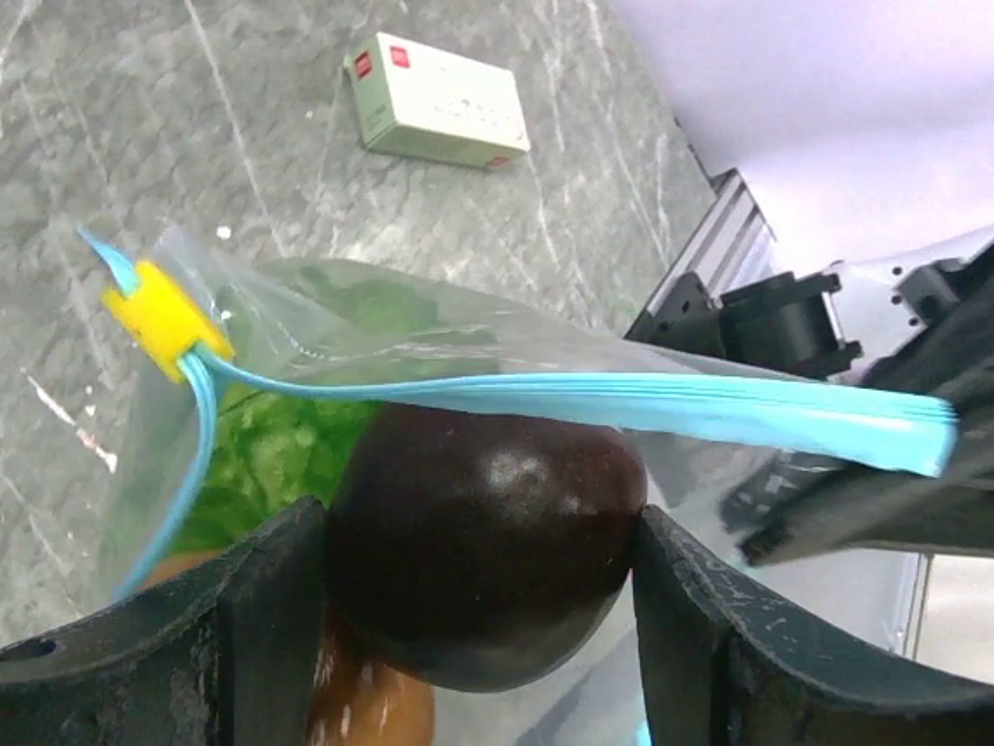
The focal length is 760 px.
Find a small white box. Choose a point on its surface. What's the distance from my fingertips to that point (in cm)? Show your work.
Where the fingertips would meet: at (483, 511), depth: about 14.9 cm
Small white box: at (440, 101), depth: about 44.7 cm
Forward = object depth - fingertip depth = 44.7 - 14.9 = 29.8 cm
Right of the fingertips: about -3.8 cm
Down from the fingertips: about -20.9 cm
Distance = sqrt(forward^2 + right^2 + down^2) = sqrt(29.8^2 + (-3.8)^2 + (-20.9)^2) = 36.6 cm
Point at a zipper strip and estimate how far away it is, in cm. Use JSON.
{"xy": [562, 398], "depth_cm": 11.3}
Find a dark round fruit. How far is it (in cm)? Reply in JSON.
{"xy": [483, 541], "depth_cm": 12.4}
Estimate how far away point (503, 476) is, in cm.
12.3
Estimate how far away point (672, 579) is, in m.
0.104
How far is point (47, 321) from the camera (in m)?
0.308
